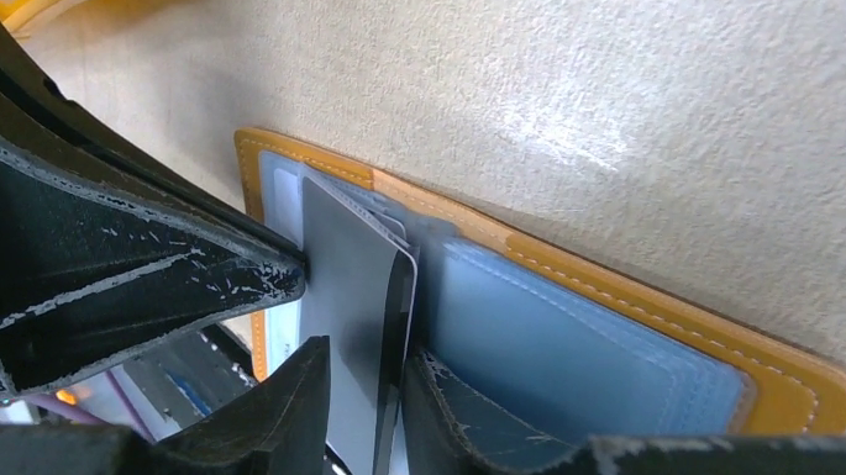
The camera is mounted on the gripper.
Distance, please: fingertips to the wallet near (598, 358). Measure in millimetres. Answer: 64
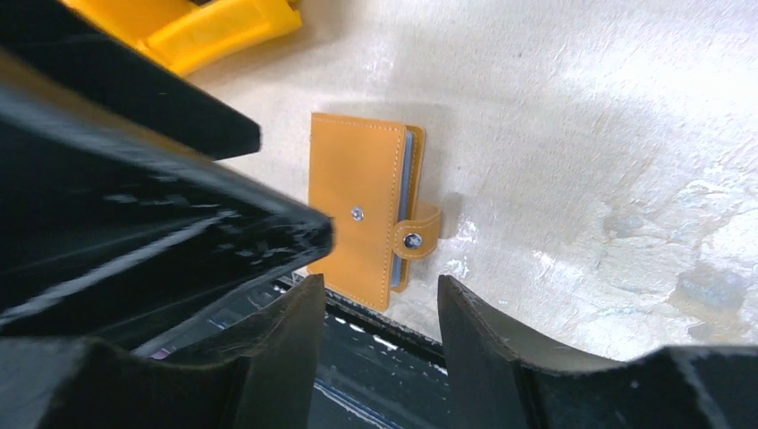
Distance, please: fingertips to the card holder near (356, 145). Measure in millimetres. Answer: 91
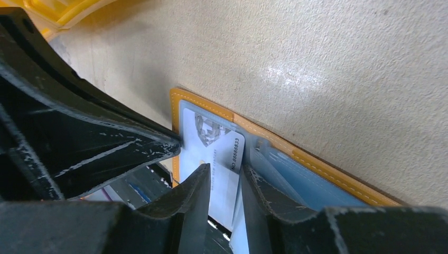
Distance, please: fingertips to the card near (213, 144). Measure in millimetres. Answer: 20
